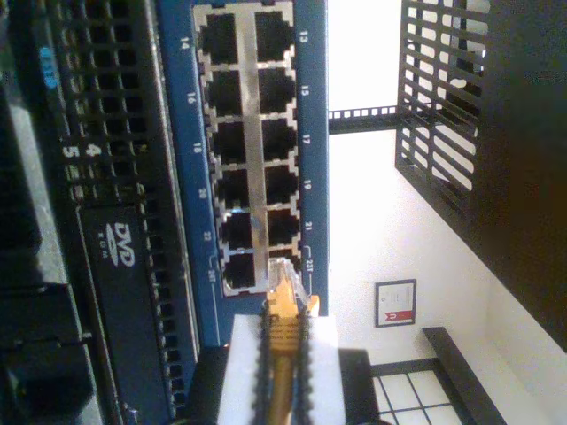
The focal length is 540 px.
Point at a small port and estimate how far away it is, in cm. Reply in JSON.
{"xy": [280, 181], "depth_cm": 16.2}
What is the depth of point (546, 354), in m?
2.896
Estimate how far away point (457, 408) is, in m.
3.344
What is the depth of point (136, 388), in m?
0.171
